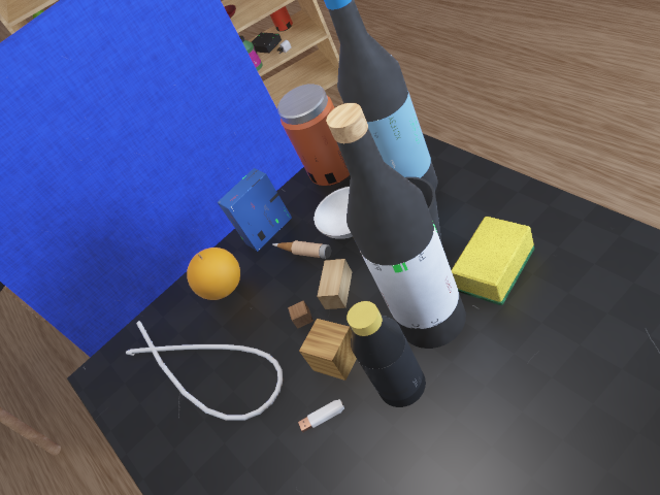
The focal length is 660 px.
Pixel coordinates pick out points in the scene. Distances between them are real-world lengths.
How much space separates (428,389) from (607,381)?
0.572 feet

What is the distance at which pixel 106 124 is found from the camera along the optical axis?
1.15 m

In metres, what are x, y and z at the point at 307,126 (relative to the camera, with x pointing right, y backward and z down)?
(-0.029, -0.867, -0.159)

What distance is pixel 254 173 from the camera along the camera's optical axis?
882mm

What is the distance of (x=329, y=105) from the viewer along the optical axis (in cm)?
87.8

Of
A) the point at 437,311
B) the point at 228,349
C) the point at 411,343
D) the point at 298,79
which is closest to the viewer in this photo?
the point at 437,311

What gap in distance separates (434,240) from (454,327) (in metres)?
0.13

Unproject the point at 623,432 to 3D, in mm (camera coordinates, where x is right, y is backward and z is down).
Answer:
(264, -594, 167)

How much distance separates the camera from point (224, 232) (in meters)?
1.41

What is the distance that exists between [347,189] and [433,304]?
0.28 meters

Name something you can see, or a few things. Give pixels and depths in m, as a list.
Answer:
- box [255,208]: 0.884 m
- jar [312,133]: 0.875 m
- bottle [397,237]: 0.587 m
- cube [300,315]: 0.788 m

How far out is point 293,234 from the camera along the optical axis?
914 millimetres

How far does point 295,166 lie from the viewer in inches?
57.53

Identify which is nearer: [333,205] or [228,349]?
[228,349]

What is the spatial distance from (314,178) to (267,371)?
30.2 centimetres

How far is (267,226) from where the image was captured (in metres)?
0.91

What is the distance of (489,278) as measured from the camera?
0.70 metres

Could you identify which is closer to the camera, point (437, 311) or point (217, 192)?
point (437, 311)
